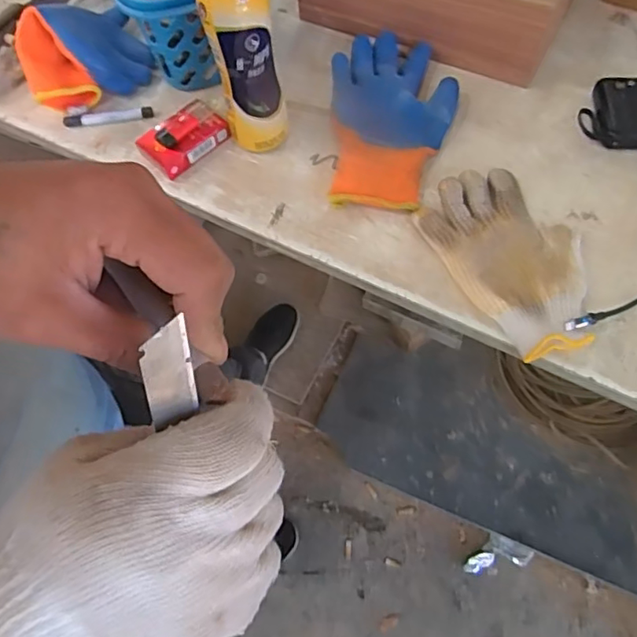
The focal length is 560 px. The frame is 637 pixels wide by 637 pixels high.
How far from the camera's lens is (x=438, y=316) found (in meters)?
0.530

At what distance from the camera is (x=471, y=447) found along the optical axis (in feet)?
4.051

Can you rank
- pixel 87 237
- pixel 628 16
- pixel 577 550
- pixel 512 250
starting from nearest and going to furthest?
pixel 87 237, pixel 512 250, pixel 628 16, pixel 577 550

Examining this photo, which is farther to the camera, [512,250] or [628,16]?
[628,16]

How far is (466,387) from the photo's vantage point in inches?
50.58

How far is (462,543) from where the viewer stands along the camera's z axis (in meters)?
1.165

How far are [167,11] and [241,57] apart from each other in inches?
4.09

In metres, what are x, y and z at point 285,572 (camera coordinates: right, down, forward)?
(-0.070, 0.535, 1.171)

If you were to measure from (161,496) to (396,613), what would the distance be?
1.106 metres

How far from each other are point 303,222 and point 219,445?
1.318 ft

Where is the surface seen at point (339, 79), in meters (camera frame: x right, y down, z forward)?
(0.024, -0.273, 0.635)

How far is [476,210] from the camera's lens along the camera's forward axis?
1.815ft

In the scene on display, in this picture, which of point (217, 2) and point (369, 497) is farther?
point (369, 497)

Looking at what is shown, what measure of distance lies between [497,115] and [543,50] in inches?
3.05

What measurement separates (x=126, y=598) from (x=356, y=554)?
1.072 metres

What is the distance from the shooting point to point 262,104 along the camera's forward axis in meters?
0.560

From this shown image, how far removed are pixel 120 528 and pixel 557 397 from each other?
46.62 inches

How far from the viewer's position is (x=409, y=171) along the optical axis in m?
0.575

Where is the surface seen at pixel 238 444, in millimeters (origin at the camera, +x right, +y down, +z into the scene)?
(-30, 48, 210)

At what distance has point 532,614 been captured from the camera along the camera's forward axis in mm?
1123

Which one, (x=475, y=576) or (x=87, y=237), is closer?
(x=87, y=237)

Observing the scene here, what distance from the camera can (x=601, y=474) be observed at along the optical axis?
46.61 inches

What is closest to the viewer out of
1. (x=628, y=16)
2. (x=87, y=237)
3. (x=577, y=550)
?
(x=87, y=237)
